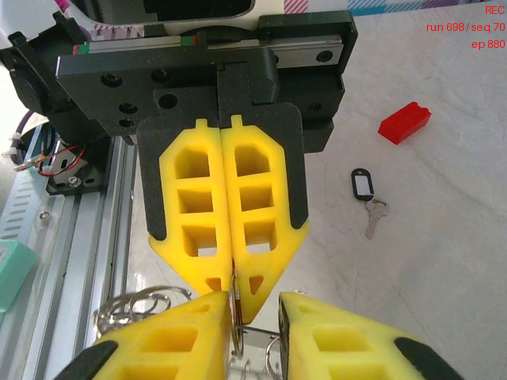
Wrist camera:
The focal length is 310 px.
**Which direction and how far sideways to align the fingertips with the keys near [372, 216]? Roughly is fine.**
Right by 131 mm

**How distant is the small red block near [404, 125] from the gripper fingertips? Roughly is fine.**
377 mm

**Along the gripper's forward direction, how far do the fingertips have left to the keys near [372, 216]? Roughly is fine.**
223 mm

